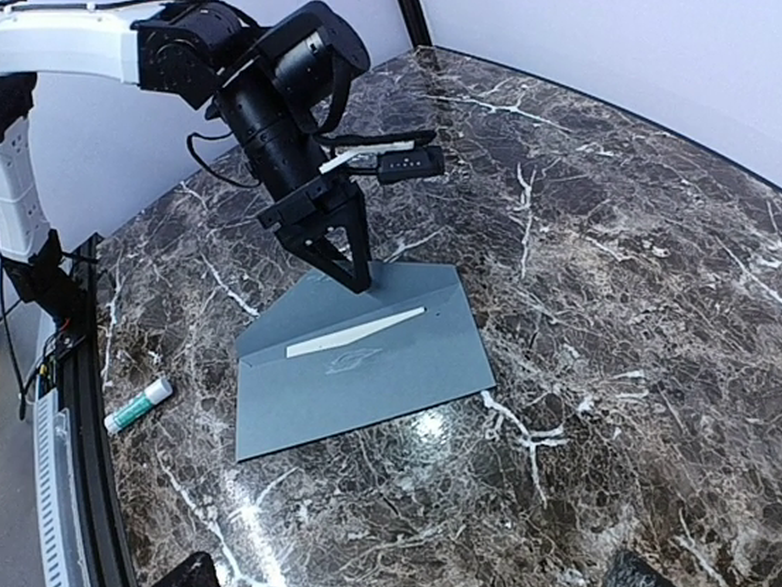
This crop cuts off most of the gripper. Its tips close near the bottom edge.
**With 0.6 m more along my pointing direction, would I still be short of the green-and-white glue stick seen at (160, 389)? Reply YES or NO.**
NO.

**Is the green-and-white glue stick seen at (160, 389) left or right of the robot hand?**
Left.

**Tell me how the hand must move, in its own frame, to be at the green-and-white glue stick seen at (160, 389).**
0.246 m to the left, 0.145 m down, 0.305 m forward.

